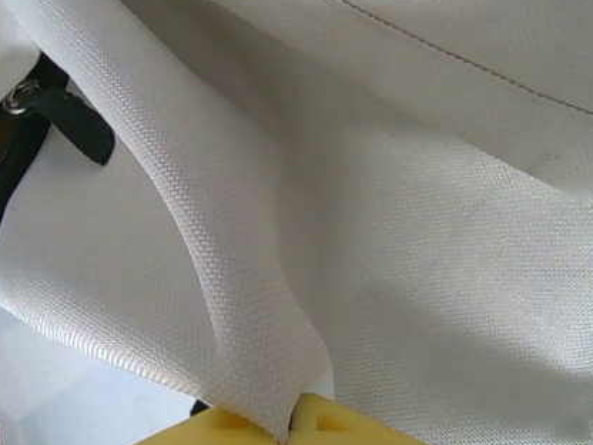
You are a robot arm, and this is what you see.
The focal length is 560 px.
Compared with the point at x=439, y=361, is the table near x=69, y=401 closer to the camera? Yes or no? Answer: no
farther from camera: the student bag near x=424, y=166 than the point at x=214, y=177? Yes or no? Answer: yes
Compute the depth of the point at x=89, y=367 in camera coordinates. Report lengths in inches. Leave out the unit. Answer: 13.9
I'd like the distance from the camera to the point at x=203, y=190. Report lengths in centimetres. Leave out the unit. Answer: 9.0
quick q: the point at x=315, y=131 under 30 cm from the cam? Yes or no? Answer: yes
